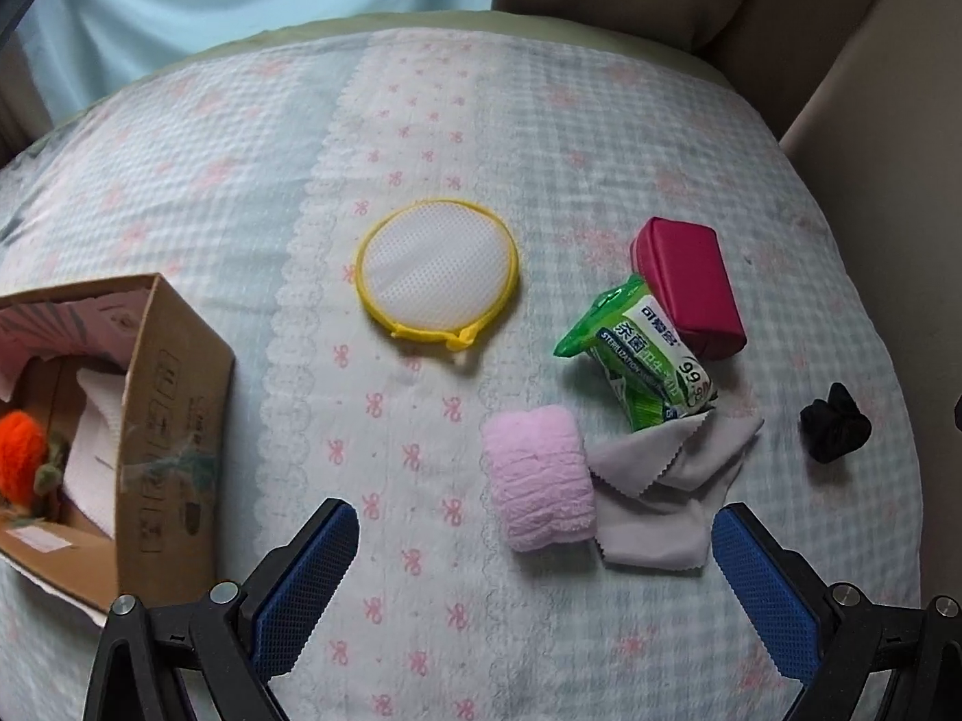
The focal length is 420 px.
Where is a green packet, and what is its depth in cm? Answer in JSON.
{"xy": [626, 331], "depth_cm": 23.4}
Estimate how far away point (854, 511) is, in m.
0.269
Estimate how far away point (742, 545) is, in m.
0.092
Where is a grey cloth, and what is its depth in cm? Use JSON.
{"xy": [664, 480], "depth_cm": 23.3}
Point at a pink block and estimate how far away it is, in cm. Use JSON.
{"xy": [542, 492], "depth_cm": 20.0}
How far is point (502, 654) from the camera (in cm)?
20.6
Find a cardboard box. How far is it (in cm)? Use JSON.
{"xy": [180, 347], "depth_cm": 16.8}
